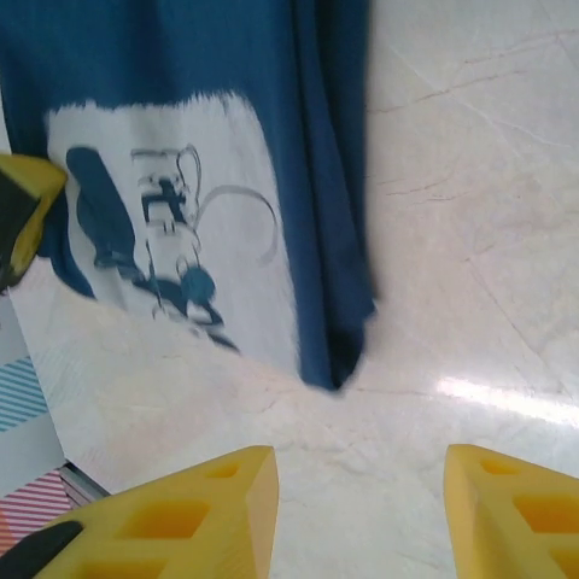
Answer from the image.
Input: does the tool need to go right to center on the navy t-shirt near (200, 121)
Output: No.
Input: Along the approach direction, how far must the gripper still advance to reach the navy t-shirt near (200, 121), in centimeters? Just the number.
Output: 14.6
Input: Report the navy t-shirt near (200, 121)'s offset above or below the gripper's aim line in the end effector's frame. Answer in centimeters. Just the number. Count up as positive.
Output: 4.8
